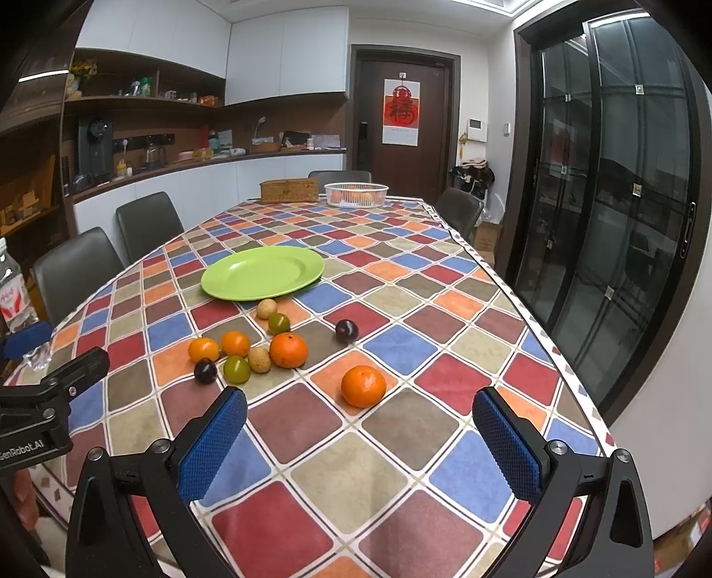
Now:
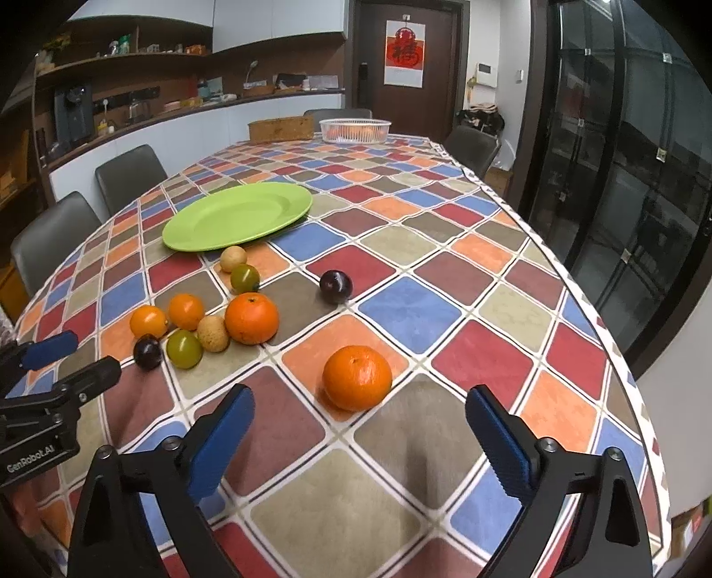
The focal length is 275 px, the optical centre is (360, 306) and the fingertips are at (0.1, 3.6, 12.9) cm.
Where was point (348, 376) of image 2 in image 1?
[357, 382]
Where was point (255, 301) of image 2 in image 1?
[292, 338]
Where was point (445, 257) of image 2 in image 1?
[428, 309]
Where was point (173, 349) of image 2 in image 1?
[229, 369]
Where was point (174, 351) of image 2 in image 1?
[230, 371]
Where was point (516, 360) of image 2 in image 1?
[478, 379]
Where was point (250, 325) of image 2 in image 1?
[290, 354]
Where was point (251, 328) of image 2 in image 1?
[290, 356]
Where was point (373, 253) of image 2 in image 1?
[373, 307]
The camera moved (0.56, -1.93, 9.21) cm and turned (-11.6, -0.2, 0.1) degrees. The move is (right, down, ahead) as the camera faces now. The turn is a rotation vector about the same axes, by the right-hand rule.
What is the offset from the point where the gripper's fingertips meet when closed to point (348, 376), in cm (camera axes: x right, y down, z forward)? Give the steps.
In image 1: (357, 382)
Lens distortion: small
Corrected for the turn = (357, 382) rotated by (11.6, 0.2, -0.1) degrees = (358, 325)
Shift in y = 325 - 376 = -51 px
Pixels from centre = 325 - 306 = 19 px
Depth = (focal length · move down - pixels from centre · move ahead) / shift = (275 · (-1.93) - 19 · 9.21) / (-51) = (-530.75 - 174.99) / (-51) = -705.74 / (-51) = 13.8 cm
Right of the camera = (x - centre x) · depth / focal length = (348 - 360) · 13.8 / 275 = -0.6 cm
Down from the camera = (y - centre y) · depth / focal length = (376 - 306) · 13.8 / 275 = 3.5 cm
From the fingertips = (right, down, depth) - fingertips = (-0.6, 3.5, 13.8) - (0.1, 3.6, 12.9) = (-0.7, -0.1, 0.9) cm
Between the fingers? maybe
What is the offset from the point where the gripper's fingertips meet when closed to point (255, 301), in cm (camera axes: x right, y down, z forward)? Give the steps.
In image 1: (292, 338)
Lens distortion: too large to triangulate
Depth by eye ≈ 18.2 cm
Right of the camera ≈ -7.3 cm
Down from the camera ≈ -0.4 cm
From the fingertips = (right, down, depth) - fingertips = (-7.3, -0.4, 18.2) - (0.1, 3.6, 12.9) = (-7.4, -4.0, 5.3) cm
Between the fingers? no
